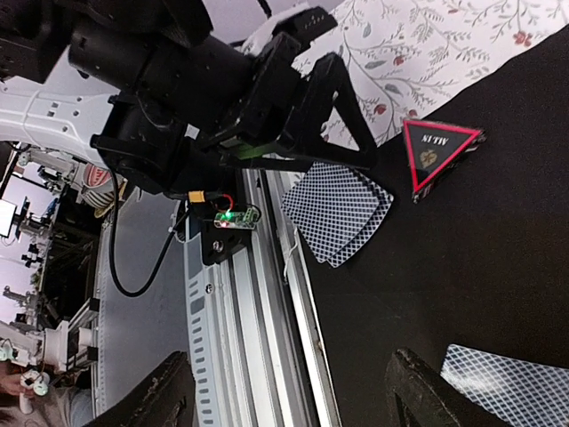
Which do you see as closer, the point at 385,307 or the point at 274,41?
the point at 274,41

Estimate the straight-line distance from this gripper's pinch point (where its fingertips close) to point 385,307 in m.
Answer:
0.108

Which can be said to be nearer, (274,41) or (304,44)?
(274,41)

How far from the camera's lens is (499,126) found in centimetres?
16.3

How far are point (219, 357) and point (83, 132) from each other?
0.248 m

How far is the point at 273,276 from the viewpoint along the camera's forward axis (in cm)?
26.4

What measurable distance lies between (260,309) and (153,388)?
0.192m

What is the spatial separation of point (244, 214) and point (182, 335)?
162 millimetres

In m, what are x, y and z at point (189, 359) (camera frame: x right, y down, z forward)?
(-0.105, 0.162, 0.294)

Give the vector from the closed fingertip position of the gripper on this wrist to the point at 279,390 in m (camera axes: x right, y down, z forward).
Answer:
(-0.006, 0.088, 0.116)

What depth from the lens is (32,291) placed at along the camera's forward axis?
228.1 cm

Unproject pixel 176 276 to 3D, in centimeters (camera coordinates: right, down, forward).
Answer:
(-14.0, 8.2, 36.3)

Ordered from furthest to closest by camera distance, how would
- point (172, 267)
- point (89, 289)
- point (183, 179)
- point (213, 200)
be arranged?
1. point (89, 289)
2. point (172, 267)
3. point (213, 200)
4. point (183, 179)

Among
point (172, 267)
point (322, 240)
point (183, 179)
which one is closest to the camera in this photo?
point (322, 240)

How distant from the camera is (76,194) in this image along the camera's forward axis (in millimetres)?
3157

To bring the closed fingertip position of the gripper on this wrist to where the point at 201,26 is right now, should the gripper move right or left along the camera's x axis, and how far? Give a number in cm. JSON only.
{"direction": "left", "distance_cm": 4.5}

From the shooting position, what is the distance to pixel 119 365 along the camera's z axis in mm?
412

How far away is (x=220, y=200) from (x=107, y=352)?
417mm

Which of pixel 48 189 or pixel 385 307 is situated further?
pixel 48 189

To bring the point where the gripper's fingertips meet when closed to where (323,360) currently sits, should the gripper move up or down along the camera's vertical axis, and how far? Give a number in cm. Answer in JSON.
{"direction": "down", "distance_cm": 5.4}

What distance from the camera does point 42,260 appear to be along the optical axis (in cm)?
250.9

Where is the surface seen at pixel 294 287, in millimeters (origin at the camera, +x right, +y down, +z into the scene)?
(7, 62, 243)

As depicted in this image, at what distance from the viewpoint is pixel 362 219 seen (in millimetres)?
204

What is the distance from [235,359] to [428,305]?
17.8 cm

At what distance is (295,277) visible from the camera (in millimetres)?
246

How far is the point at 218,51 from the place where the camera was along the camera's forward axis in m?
0.151

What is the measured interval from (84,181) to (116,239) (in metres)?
0.164
